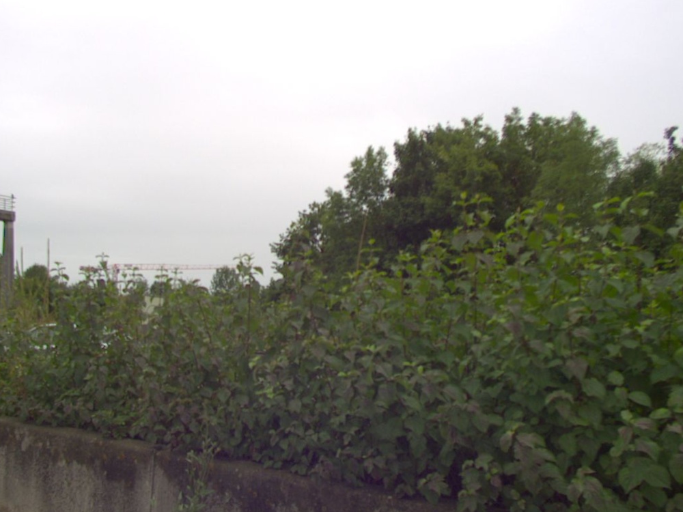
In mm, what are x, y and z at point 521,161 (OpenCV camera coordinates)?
(8061, -4143, 32712)

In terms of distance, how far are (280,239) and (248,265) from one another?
137 ft

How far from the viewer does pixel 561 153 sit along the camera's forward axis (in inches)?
1255

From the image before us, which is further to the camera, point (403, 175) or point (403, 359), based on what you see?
point (403, 175)

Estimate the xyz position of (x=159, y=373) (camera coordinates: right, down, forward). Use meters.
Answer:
(-1.09, 0.68, 3.95)

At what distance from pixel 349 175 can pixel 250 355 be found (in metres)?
34.6

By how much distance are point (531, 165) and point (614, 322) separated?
31410 mm

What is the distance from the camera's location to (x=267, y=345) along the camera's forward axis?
3.71m

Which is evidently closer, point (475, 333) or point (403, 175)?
point (475, 333)

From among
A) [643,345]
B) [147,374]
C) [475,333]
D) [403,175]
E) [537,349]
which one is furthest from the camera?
[403,175]

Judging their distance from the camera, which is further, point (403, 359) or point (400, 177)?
point (400, 177)

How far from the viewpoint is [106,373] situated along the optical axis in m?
3.92

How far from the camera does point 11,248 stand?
141 feet

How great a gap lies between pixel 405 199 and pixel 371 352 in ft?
112

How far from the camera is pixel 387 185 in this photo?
37786 mm

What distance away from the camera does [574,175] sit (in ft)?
93.8

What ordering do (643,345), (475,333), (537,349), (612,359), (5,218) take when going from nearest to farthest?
1. (612,359)
2. (643,345)
3. (537,349)
4. (475,333)
5. (5,218)

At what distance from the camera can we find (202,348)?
3513mm

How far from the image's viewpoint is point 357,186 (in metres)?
37.6

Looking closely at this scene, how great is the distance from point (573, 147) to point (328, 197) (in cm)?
1444

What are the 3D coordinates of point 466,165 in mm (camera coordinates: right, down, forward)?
(5932, -4242, 34588)

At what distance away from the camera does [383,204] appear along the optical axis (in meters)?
37.7

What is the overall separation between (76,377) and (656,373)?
3215 millimetres
